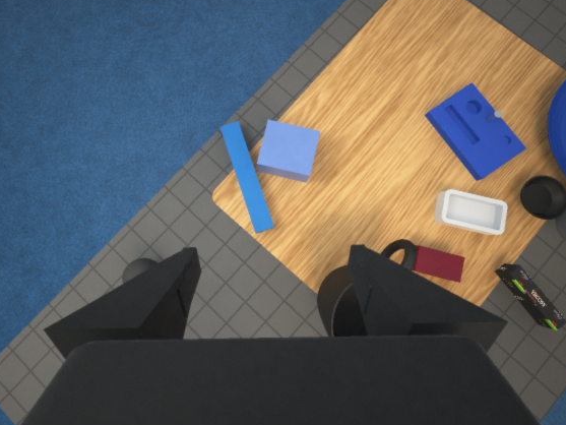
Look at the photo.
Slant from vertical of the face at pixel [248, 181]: 90 degrees
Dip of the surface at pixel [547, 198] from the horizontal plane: 2 degrees
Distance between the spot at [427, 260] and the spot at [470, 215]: 8 centimeters
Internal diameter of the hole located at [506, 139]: 1 centimeter
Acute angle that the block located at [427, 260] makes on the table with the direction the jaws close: 16 degrees
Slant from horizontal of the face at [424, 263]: 0 degrees
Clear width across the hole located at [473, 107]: 2 centimeters
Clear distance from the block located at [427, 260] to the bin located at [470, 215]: 3 centimeters
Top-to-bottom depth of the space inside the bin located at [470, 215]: 1 centimeter
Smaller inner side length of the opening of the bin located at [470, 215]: 3 centimeters
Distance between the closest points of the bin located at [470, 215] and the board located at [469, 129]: 2 centimeters
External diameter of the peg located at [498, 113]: 1 centimeter
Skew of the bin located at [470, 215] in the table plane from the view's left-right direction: 14 degrees
